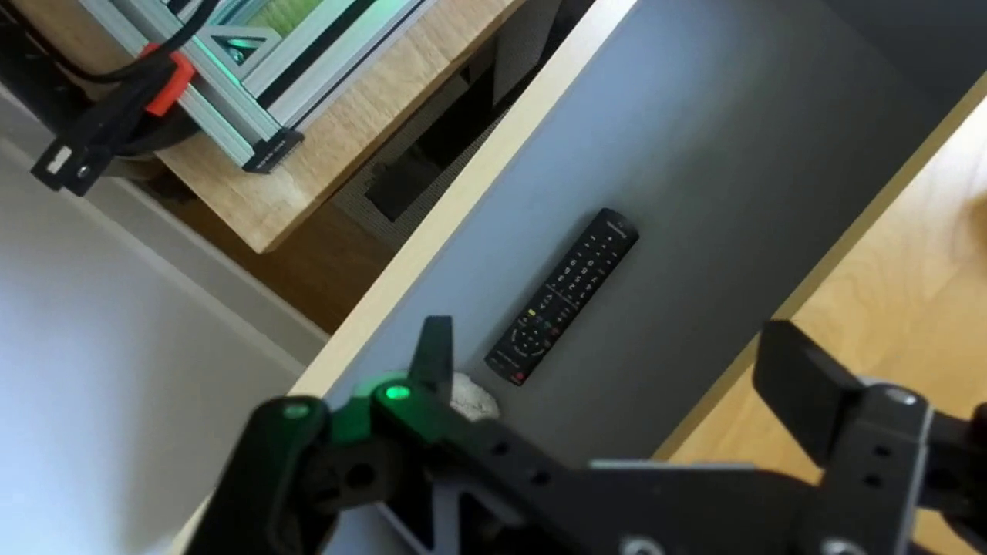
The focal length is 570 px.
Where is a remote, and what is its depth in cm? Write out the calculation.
Location: (601, 247)
Endpoints: (500, 375), (624, 217)
Size in pixels = √((624 − 500)² + (375 − 217)²) = 201 px
Actual size ≈ 21.1 cm
Depth = focal length × actual size ÷ size in pixels = 570 × 21.1 ÷ 201 = 59.8 cm
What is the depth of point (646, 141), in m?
0.597
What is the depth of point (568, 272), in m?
0.589
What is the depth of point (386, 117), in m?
0.398
